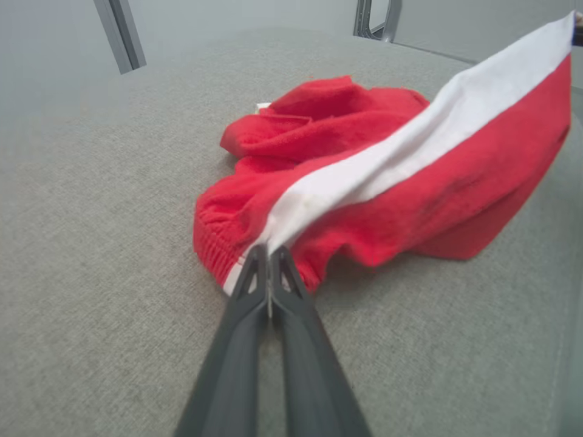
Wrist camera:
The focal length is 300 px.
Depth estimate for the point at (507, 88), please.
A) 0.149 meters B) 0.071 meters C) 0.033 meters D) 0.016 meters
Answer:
A) 0.149 meters
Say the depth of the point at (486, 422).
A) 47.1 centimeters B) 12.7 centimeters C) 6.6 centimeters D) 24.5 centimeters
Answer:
B) 12.7 centimeters
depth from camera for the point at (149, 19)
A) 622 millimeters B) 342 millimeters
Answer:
A) 622 millimeters
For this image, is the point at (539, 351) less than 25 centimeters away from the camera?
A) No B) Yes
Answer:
B) Yes
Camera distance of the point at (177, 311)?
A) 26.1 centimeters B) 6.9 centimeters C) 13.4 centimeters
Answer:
C) 13.4 centimeters
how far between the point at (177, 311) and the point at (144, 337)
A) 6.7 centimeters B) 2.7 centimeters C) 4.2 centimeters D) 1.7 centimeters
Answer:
D) 1.7 centimeters
